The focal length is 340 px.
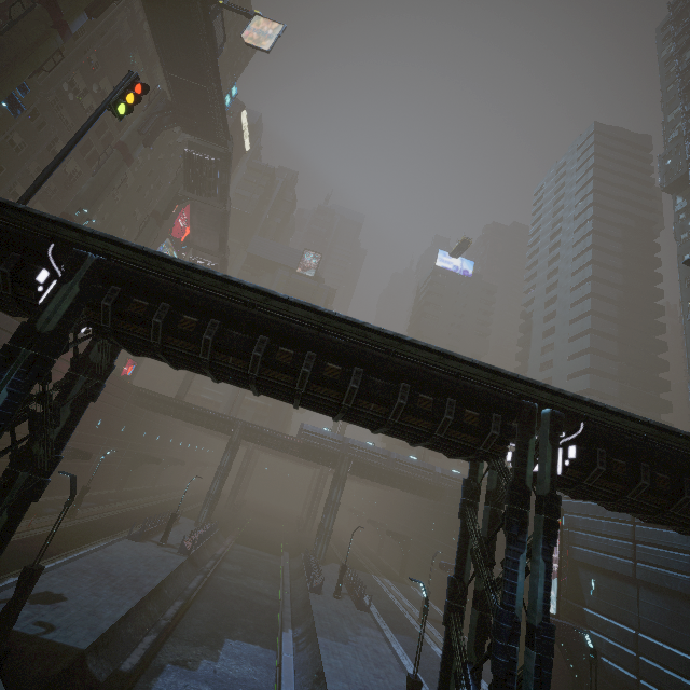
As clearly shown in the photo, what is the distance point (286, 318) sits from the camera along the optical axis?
9359 millimetres

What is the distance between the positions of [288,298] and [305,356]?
1638mm

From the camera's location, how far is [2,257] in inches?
349

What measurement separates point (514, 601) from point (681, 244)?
157 ft

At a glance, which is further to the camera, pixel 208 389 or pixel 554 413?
pixel 208 389

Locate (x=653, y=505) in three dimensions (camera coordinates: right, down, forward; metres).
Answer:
(8.94, 4.63, 9.98)

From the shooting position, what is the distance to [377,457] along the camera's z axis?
42625 mm

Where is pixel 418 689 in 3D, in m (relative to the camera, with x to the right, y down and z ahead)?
(2.80, 13.07, 13.09)

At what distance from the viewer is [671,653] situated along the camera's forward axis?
15914 millimetres

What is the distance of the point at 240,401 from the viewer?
5272cm

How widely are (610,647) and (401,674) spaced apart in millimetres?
11309

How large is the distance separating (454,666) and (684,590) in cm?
1444

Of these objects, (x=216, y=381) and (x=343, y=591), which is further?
(x=343, y=591)

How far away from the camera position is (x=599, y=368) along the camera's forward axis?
4584 centimetres

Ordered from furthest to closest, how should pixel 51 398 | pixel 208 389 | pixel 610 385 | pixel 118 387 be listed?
pixel 208 389, pixel 610 385, pixel 118 387, pixel 51 398

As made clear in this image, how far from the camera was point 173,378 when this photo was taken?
77.1m

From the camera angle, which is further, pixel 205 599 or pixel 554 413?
pixel 205 599

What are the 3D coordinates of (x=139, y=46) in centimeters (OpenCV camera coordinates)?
(-2324, -3373, 3903)

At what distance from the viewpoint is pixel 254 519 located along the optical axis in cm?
6253

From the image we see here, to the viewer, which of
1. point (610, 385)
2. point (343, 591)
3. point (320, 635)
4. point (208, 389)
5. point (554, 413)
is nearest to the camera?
point (554, 413)

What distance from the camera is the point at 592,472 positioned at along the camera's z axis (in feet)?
31.2

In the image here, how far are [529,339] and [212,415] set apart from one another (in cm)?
5361

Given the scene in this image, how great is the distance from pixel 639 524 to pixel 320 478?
47.7 metres
